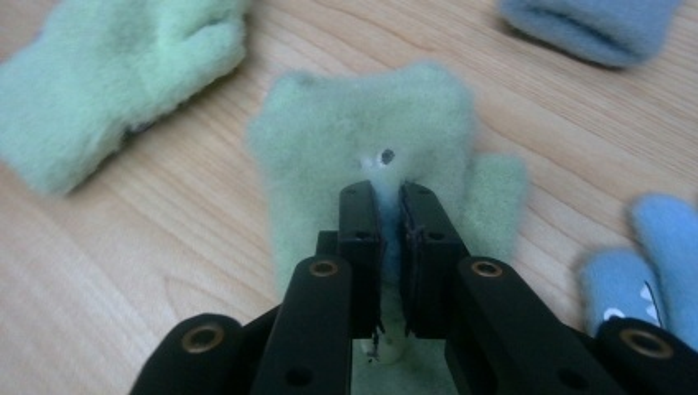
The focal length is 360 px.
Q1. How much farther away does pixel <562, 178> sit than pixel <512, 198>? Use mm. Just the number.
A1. 24

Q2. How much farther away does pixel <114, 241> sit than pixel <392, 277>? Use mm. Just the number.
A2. 35

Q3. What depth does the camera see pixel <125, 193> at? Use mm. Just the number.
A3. 126

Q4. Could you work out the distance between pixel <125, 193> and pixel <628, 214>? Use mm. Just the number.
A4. 171

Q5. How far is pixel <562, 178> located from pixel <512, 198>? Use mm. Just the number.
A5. 37

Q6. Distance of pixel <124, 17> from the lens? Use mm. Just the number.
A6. 128

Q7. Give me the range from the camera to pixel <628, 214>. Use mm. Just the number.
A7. 116

